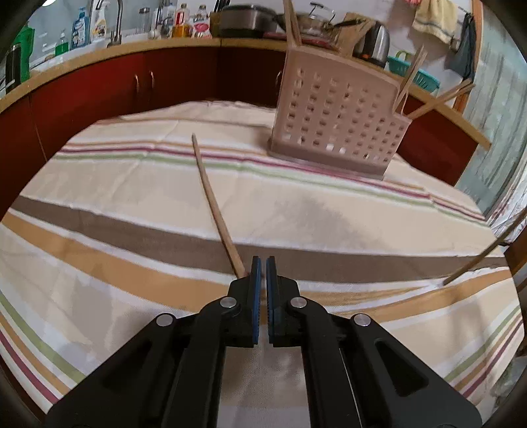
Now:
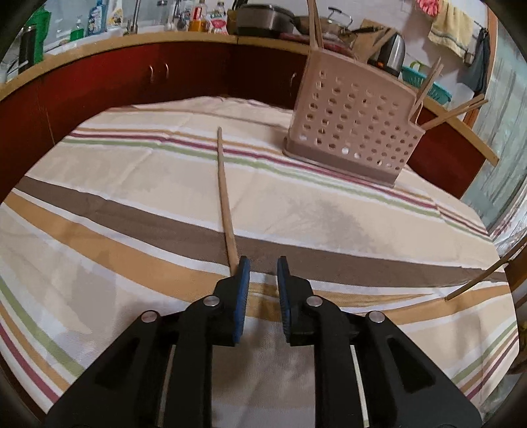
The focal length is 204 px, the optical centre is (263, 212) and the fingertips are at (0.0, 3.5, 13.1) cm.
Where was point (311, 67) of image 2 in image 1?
[289, 67]
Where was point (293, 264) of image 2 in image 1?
[280, 266]
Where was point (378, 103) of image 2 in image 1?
[360, 97]
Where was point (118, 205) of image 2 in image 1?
[109, 219]
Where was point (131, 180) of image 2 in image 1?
[120, 193]
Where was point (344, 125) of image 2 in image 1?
[327, 121]
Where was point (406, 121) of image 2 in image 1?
[391, 112]
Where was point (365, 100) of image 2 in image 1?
[347, 95]
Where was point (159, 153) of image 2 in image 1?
[146, 164]
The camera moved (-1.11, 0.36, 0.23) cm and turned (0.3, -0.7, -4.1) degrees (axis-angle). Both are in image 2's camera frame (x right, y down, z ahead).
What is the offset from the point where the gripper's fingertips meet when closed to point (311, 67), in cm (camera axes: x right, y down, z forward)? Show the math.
In image 1: (289, 67)
Lens distortion: too large to triangulate
Depth ≈ 17.6 cm
Right of the camera ≈ 5.2 cm
Down from the camera ≈ -15.7 cm
From the fingertips = (right, down, depth) − fingertips = (5.2, -15.7, 17.6) − (0.0, 3.5, 13.1) = (5.2, -19.2, 4.5) cm
Would the fingertips close on that exact spot? no
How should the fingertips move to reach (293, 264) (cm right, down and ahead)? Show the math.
In image 1: (280, 266)
Lens distortion: too large to triangulate
Depth ≈ 14.9 cm
Right of the camera = (x − centre x) × depth ÷ focal length = (293 − 263) × 14.9 ÷ 204 = 2.2 cm
Down from the camera = (y − centre y) × depth ÷ focal length = (264 − 212) × 14.9 ÷ 204 = 3.8 cm
From the fingertips = (right, down, depth) − fingertips = (2.2, 3.8, 14.9) − (0.0, 3.5, 13.1) = (2.2, 0.3, 1.8) cm
Would the fingertips close on that exact spot? no
